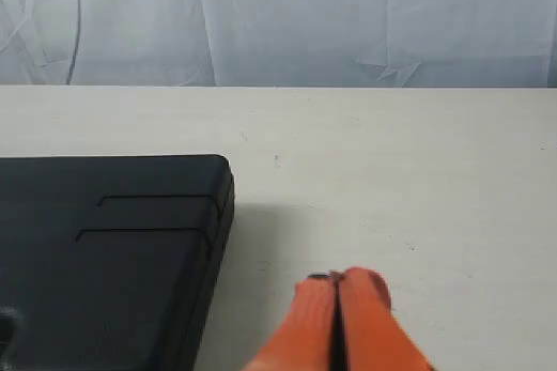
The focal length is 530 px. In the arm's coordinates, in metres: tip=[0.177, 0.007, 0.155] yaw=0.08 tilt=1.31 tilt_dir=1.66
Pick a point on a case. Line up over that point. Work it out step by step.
Case: pixel (103, 257)
Going straight down, the gripper lands: below the picture
Offset right in the picture ≈ -0.145 m
Offset up in the picture ≈ 0.152 m
Picture right, in the arm's axes = (cos(yaw), sin(yaw)) = (cos(0.08), sin(0.08)) = (0.997, 0.080)
Picture up, in the arm's axes = (-sin(yaw), cos(yaw)) = (-0.080, 0.997)
Move = offset right × picture right + offset up × picture up = -0.145 × (0.997, 0.080) + 0.152 × (-0.080, 0.997) = (-0.157, 0.140) m
New position = tip + move = (0.177, 0.007) + (-0.157, 0.140) = (0.020, 0.147) m
Distance to move = √((-0.157)² + 0.140²) = 0.210 m
Already lined up (within 0.02 m)? 0.210 ≥ 0.02, so no
